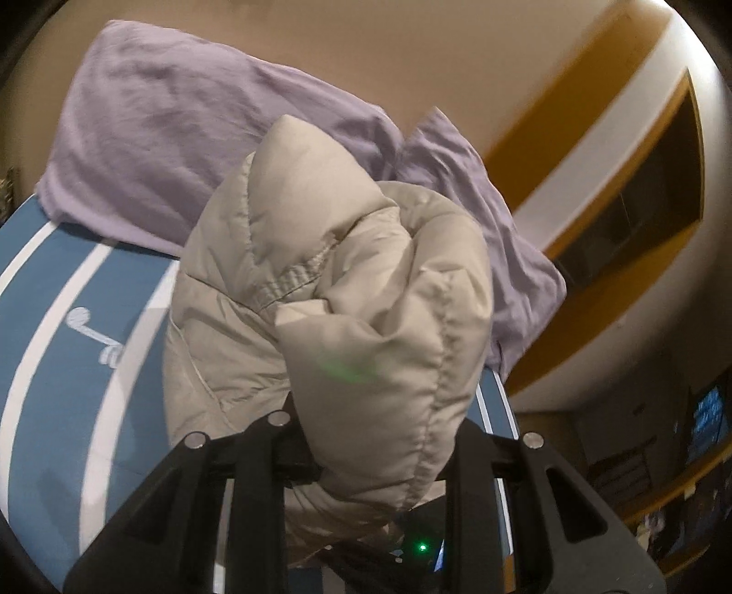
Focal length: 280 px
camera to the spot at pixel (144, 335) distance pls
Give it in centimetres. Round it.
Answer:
About 26 cm.
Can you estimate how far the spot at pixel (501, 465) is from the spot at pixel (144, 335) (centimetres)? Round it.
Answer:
About 37 cm.
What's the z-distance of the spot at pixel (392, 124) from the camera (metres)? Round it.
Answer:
About 0.39 m.
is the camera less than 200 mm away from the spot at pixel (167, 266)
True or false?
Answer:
False.
